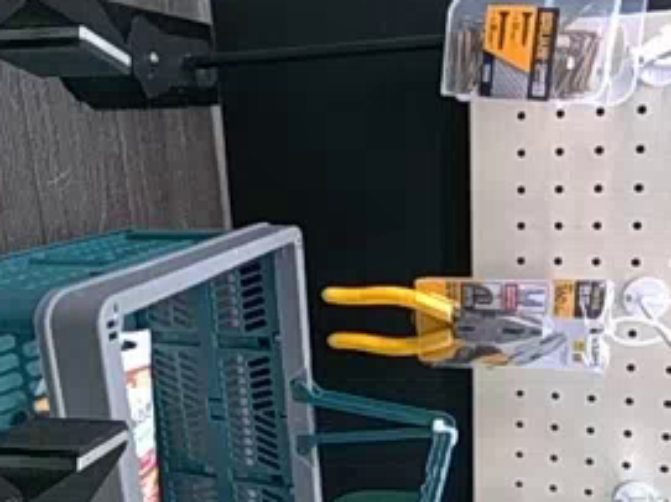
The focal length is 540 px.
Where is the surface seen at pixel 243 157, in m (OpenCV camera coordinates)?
(-0.090, -0.094, 0.543)

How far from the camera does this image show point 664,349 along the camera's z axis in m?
0.404

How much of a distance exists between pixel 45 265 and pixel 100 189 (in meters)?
0.100

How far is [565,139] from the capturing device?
1.312ft

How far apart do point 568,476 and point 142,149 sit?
18.24 inches

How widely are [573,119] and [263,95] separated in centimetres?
28.5

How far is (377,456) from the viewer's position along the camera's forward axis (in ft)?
1.776

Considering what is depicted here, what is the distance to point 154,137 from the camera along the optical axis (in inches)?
19.06

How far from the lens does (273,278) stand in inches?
15.93

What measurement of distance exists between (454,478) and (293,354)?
23.0 centimetres

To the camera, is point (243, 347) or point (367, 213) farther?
point (367, 213)

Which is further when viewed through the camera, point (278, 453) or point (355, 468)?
point (355, 468)

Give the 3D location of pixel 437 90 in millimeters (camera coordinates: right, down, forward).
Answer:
(89, -140, 460)

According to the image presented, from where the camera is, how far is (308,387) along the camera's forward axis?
41.0cm

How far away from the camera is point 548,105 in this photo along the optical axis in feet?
1.308

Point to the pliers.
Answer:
(437, 305)

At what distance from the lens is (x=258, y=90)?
523 millimetres

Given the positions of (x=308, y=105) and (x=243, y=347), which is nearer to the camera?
(x=243, y=347)
